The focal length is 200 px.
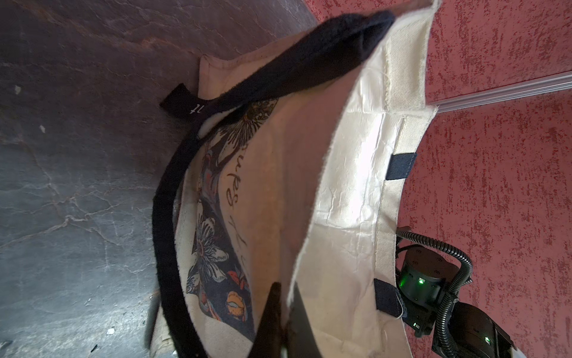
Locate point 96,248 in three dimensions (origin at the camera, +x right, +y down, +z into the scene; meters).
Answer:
(-0.176, 0.063, 0.188)

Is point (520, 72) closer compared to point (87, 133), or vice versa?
point (87, 133)

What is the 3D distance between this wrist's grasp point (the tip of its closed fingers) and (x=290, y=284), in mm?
17

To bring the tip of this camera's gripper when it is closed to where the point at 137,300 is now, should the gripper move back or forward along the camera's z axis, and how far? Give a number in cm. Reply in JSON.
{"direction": "forward", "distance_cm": 11.5}

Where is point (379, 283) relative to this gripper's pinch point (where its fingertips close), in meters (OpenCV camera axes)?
(0.138, 0.093, 0.194)

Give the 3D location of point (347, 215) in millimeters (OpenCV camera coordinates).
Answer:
(104, 59, 325)

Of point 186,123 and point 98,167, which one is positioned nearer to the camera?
point 98,167

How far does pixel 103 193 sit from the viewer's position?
0.192m

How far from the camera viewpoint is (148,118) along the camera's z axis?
0.222 meters

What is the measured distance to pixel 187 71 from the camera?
0.253 m

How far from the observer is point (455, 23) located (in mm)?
468

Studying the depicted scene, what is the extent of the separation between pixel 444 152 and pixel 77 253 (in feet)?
3.155

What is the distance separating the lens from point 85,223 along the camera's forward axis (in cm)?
18.3

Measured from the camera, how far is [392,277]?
0.292 metres

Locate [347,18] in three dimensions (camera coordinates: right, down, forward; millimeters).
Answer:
(28, -65, 88)

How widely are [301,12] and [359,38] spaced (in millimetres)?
439

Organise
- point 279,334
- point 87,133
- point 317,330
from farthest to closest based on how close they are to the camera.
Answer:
point 317,330
point 87,133
point 279,334

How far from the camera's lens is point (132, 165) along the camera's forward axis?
8.27 inches

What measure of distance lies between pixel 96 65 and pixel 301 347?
0.269m

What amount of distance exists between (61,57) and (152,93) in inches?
2.75

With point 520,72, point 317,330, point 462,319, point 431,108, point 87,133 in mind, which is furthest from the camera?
point 520,72

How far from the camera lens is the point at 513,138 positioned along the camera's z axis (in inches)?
24.61

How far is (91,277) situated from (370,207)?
0.340m

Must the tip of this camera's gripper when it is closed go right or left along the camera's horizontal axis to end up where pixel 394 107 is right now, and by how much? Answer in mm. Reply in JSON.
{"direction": "right", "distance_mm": 121}

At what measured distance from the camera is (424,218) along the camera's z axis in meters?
0.731

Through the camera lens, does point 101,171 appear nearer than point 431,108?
Yes

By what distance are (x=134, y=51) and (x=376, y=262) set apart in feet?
1.305
